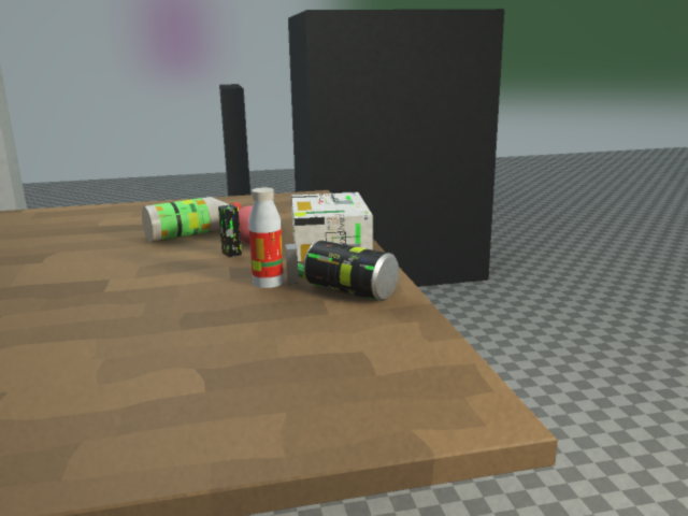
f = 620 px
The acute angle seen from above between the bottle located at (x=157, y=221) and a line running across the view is 33 degrees.
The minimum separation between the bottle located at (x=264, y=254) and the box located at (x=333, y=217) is 3 in.
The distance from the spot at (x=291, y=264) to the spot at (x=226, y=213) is 7 in.
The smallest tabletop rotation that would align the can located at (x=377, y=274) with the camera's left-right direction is 35 degrees.
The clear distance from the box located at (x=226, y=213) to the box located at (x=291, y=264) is 6 in.
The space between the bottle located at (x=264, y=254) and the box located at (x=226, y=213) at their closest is 5 in.
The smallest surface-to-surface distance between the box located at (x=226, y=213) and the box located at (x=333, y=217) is 4 in.
